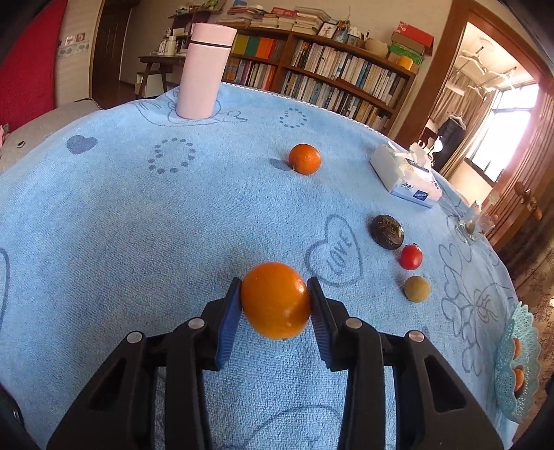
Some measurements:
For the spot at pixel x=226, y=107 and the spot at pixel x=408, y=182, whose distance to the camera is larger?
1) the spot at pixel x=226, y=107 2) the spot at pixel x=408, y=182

1)

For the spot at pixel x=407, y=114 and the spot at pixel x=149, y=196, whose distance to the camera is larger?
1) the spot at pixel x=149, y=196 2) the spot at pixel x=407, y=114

2)

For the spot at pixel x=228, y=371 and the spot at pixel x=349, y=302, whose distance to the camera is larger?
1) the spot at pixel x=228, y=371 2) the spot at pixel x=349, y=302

2)

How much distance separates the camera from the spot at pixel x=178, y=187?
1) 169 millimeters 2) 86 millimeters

1)

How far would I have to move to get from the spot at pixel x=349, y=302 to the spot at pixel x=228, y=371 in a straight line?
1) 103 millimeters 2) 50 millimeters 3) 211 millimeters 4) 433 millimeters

1)

